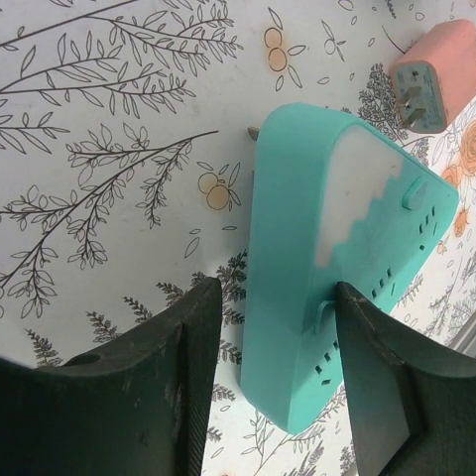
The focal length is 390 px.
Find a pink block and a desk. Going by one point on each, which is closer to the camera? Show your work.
Pink block: pixel (437, 71), depth: about 18.4 cm
Desk: pixel (78, 119), depth: about 11.8 cm
Comparison: 11.8 < 18.4
Answer: desk
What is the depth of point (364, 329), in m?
0.095
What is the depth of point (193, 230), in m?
0.150
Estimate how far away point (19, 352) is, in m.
0.121
